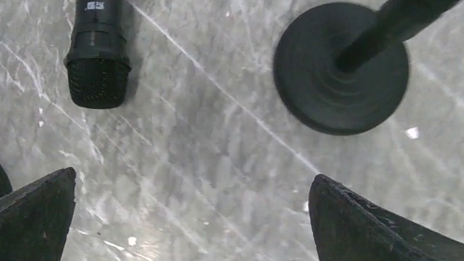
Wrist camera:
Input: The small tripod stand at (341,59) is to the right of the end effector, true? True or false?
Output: true
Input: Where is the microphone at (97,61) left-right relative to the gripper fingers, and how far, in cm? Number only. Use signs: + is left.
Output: 7.4
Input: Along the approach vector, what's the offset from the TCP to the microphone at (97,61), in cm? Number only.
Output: 13.9
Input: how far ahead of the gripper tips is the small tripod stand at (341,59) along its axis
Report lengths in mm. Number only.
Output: 162
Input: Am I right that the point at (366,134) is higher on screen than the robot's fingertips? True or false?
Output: true
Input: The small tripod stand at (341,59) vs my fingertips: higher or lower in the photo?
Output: higher
